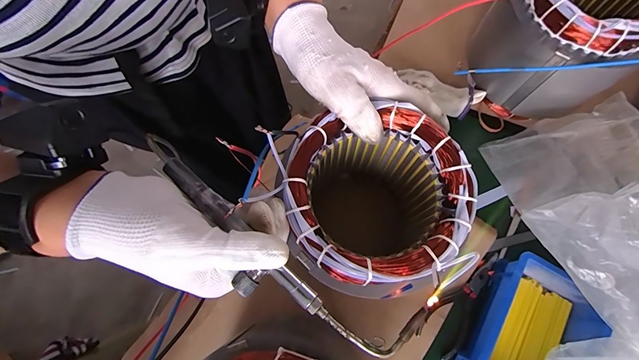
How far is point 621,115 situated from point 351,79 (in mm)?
326

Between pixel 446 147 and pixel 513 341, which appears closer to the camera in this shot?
pixel 446 147

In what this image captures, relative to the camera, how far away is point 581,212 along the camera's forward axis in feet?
0.95

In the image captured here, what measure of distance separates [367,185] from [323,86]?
17.4cm

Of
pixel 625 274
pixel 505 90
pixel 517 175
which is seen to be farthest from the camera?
pixel 505 90

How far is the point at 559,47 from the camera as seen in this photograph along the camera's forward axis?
302mm

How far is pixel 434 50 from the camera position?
1.558 ft

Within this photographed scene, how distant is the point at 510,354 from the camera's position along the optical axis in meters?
0.33

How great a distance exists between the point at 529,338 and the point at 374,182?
0.23 meters

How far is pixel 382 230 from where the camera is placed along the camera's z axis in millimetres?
372

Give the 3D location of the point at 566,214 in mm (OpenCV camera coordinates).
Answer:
(227, 31, 295)

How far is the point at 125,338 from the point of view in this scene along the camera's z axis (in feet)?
3.57

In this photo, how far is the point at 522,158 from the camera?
13.90 inches

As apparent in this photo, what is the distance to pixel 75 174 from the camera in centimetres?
20.5

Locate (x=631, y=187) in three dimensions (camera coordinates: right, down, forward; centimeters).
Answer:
(28.9, 0.7, 29.7)

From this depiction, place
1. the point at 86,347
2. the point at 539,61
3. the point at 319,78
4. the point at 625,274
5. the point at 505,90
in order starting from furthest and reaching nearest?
the point at 86,347
the point at 505,90
the point at 539,61
the point at 625,274
the point at 319,78

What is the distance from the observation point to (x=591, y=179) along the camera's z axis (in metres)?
0.35

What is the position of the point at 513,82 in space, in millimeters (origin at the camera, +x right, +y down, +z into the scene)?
(229, -115, 379)

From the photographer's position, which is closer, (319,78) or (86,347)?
(319,78)

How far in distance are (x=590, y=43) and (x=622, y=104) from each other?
0.12 m

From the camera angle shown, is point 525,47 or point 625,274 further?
point 525,47

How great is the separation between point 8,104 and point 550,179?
1365 mm

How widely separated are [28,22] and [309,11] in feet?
0.59
